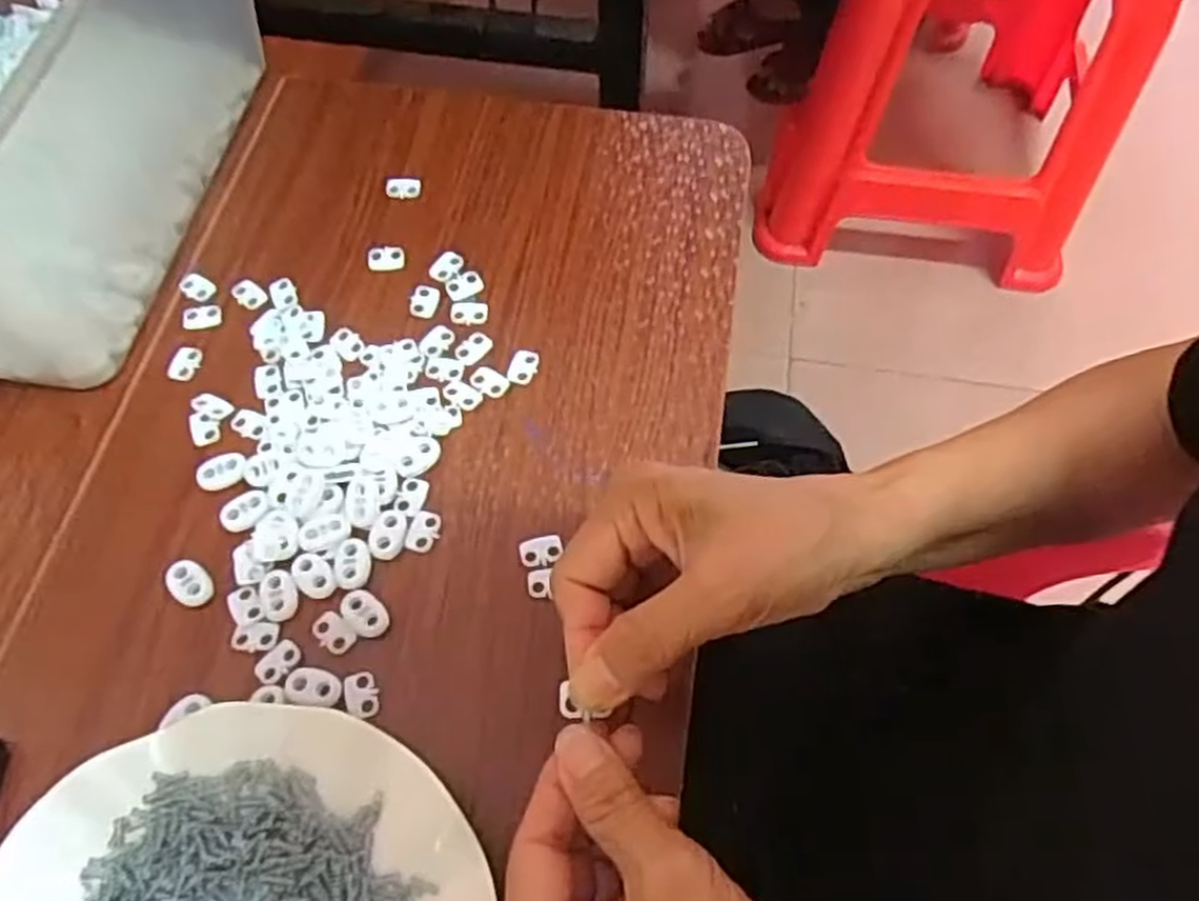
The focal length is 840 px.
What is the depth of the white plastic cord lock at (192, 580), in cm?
36.5
